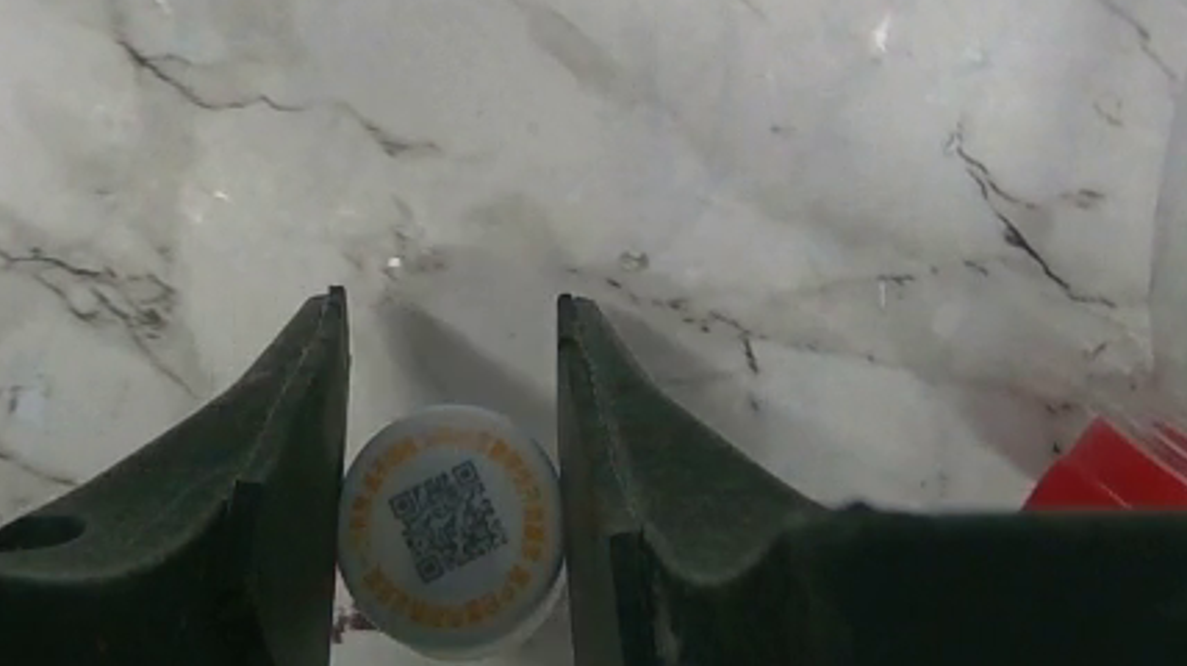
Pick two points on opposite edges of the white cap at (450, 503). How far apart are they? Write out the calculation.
Real size ≈ 2.7 cm
Edge pixels: (450, 406), (450, 659)
Size in the image = 659 - 406 = 253 px
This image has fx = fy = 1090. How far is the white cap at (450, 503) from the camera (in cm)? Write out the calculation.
Distance = focal length · real size / size in the image = 1090 · 2.7 / 253 = 11.6 cm
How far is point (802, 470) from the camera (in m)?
0.151
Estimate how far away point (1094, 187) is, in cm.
14.1
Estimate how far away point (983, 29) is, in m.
0.143
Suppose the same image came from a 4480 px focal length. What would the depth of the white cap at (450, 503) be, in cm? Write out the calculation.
Distance = focal length · real size / size in the image = 4480 · 2.7 / 253 = 47.8 cm
